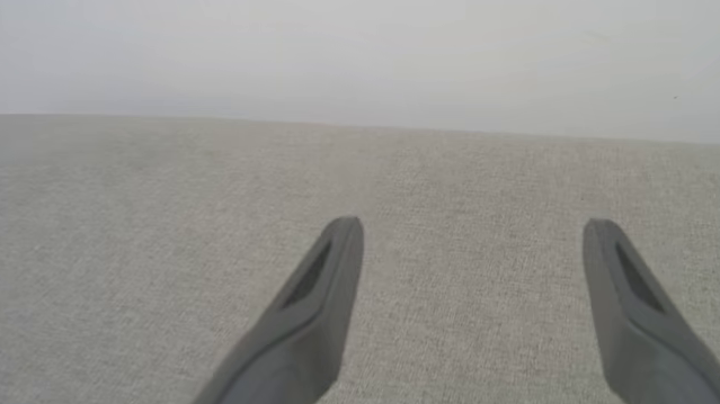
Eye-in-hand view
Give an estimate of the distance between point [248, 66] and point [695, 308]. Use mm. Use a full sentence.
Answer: The distance separating point [248, 66] and point [695, 308] is roughly 539 mm.
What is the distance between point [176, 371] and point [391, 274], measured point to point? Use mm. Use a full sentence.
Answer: Measured point to point, point [176, 371] and point [391, 274] are 105 mm apart.
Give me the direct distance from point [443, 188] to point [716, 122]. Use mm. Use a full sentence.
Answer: Measured in 3D, the distance from point [443, 188] to point [716, 122] is 346 mm.
